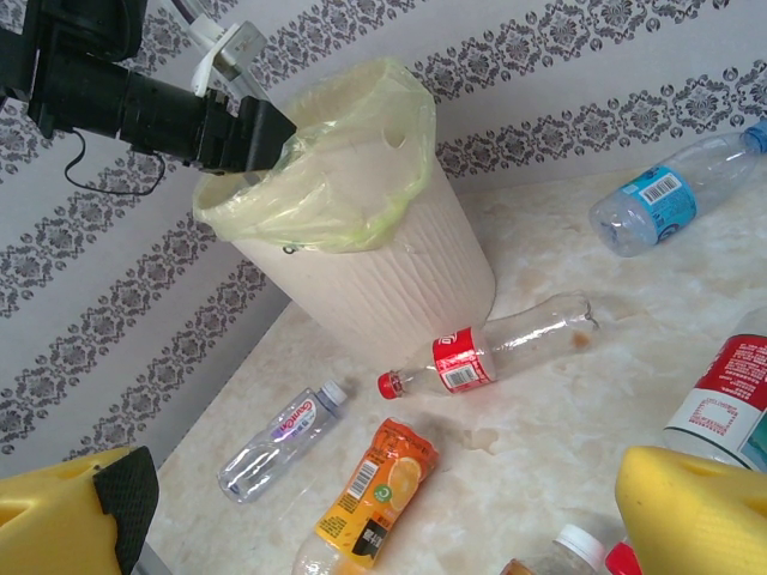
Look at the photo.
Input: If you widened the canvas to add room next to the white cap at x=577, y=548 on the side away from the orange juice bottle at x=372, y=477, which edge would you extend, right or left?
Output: right
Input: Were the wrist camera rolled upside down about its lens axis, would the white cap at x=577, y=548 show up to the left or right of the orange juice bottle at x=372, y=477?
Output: left
